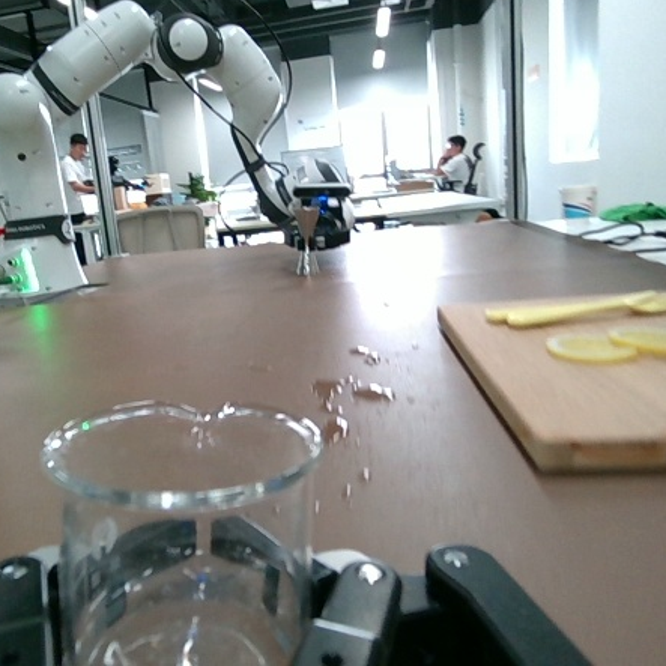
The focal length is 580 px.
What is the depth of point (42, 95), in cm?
104.9
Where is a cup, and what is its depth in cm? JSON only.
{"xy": [187, 561], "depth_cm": 11.2}
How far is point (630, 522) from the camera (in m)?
0.249
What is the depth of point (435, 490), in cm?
29.1
